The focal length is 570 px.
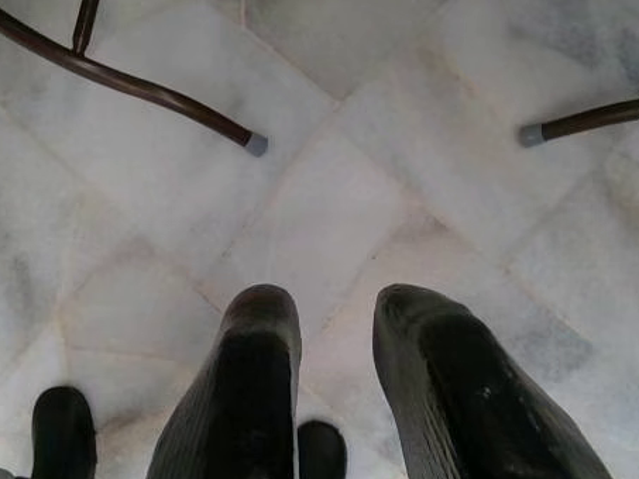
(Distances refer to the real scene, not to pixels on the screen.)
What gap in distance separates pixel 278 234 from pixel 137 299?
0.627 ft

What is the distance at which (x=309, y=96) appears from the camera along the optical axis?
0.749 meters

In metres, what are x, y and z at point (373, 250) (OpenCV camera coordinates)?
(0.064, 0.014, 0.698)

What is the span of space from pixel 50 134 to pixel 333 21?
16.03 inches

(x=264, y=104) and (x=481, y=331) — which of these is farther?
(x=264, y=104)

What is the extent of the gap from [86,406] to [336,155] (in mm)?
433

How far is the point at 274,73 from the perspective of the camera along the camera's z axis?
2.485 feet

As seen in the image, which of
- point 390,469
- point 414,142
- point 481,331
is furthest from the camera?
point 414,142

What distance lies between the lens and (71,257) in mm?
697

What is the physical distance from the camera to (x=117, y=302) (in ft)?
2.236

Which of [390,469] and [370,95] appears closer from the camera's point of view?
[390,469]

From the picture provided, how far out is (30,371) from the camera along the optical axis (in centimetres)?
66.3

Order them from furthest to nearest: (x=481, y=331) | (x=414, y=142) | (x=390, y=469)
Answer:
(x=414, y=142) → (x=390, y=469) → (x=481, y=331)

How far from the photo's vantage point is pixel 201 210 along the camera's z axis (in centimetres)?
71.0

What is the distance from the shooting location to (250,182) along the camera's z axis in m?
0.719

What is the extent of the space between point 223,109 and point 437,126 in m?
0.275

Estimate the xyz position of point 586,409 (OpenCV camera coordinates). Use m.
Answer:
(0.299, 0.192, 0.653)

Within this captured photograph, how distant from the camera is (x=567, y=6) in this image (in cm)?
78.7

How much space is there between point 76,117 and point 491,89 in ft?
1.778

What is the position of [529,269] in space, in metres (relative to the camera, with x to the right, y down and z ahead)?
(0.247, 0.037, 0.691)

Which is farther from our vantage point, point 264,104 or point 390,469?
point 264,104

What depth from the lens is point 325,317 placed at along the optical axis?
2.226 feet

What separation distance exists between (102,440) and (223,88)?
0.468m
